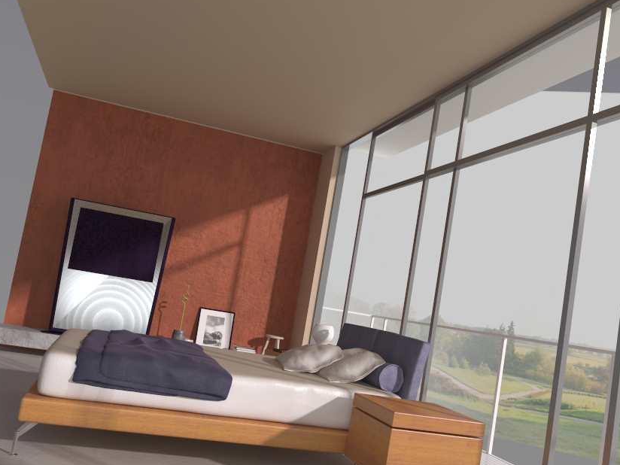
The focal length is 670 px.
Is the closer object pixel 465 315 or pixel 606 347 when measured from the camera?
pixel 606 347

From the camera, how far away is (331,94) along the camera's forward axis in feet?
21.8

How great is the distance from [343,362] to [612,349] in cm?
2030

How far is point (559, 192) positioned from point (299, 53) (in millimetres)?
20117

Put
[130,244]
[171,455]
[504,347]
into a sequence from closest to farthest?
[171,455] < [504,347] < [130,244]

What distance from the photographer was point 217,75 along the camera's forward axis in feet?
22.0

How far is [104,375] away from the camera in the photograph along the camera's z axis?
12.4 feet

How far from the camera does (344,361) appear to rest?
473cm

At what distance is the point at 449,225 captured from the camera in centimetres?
546

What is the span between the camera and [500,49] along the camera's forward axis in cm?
494

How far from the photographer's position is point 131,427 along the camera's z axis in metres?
3.78

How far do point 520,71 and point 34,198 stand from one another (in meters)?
5.82

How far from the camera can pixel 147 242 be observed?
8.08m

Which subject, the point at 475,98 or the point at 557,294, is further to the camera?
the point at 557,294

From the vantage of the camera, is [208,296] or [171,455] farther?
[208,296]

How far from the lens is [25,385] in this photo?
18.7 feet

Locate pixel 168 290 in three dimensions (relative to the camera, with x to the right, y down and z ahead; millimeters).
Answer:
(-1788, 731, 8518)

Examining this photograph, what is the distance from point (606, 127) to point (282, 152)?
18265 mm

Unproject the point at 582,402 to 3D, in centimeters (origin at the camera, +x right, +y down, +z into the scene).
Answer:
(924, 577, 2222)

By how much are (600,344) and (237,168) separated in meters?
17.9

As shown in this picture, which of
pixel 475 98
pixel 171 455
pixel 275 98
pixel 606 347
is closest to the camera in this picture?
pixel 171 455

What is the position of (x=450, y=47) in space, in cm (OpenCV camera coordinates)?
(107, -141, 506)

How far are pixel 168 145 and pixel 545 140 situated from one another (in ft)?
17.9
